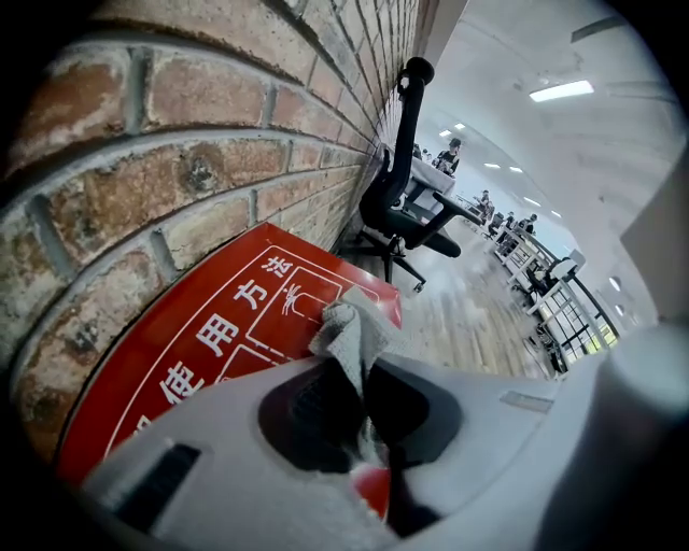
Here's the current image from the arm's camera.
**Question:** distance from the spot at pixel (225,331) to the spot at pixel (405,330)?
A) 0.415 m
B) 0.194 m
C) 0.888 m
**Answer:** C

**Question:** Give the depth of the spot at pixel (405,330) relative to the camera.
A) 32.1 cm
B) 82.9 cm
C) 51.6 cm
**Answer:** B

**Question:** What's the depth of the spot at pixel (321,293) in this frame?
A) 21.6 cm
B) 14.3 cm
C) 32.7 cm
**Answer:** B

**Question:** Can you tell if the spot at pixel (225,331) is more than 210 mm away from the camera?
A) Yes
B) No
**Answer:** B

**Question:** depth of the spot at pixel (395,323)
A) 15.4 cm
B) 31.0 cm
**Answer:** A

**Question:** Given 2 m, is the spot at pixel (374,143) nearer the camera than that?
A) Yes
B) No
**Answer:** A

